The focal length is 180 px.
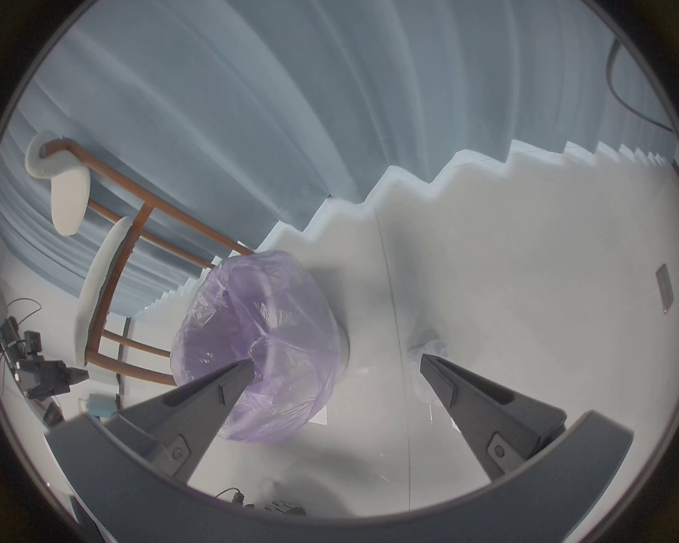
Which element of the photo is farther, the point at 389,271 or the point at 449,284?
the point at 389,271

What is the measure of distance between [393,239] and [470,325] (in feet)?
0.806

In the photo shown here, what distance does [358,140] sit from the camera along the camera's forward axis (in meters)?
0.340

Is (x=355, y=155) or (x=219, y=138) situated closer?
(x=219, y=138)

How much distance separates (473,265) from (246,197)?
2.009 ft

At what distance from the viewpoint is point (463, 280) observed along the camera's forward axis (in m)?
0.311

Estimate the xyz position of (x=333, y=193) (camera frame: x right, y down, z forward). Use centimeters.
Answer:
(-1.6, -21.8, 48.3)

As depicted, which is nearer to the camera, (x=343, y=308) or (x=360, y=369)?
(x=360, y=369)

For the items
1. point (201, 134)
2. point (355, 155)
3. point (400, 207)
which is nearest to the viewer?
point (201, 134)

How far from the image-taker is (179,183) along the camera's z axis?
34.7cm

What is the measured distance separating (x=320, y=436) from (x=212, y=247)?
709 mm

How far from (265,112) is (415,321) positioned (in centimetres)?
52.5

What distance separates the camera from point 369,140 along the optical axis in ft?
1.188

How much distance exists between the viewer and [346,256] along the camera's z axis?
1.502 ft

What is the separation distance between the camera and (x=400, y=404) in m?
0.279

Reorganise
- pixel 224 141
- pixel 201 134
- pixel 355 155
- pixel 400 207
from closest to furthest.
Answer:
pixel 201 134 → pixel 224 141 → pixel 355 155 → pixel 400 207

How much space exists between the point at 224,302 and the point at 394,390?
334 millimetres

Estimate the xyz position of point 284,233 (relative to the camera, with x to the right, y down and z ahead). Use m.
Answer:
(-0.189, -0.132, 0.613)

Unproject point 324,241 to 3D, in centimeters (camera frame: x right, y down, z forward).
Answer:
(-4.1, -8.7, 51.1)

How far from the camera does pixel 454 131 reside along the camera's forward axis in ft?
1.078

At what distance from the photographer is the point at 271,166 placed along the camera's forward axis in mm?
366

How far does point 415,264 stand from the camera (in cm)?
36.8

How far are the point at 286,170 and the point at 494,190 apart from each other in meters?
0.504
